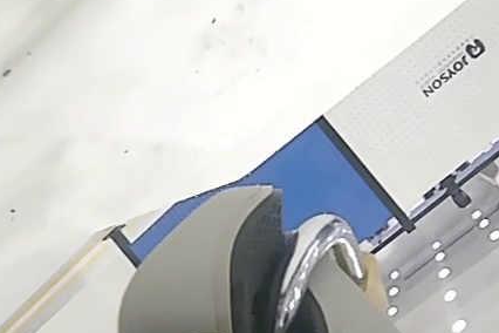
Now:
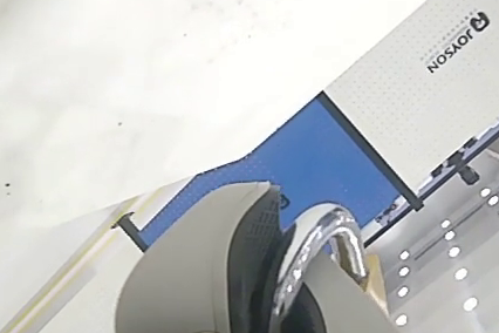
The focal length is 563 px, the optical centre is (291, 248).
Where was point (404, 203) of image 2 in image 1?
[396, 224]
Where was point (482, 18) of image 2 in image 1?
[477, 45]
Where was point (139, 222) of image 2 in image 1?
[131, 234]
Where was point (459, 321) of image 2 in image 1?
out of view
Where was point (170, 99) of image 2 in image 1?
[176, 128]
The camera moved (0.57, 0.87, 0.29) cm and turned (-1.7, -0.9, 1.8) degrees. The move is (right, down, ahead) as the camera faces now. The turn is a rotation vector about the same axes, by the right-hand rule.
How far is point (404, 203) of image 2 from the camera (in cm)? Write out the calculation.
In image 1: (396, 224)
Lens distortion: small
With the camera's turn undone = (396, 224) rotated by (1.7, 0.9, -1.8) degrees = (404, 204)
Shift in y = 204 - 203 = 1 px, too small to triangulate
Estimated depth ≈ 346.8 cm
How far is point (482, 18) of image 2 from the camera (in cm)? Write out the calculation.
In image 1: (477, 45)
Lens distortion: small
With the camera's turn undone = (477, 45) rotated by (1.7, 0.9, -1.8) degrees = (482, 19)
Shift in y = 19 - 18 = 1 px, too small to triangulate
Estimated depth ≈ 311.7 cm
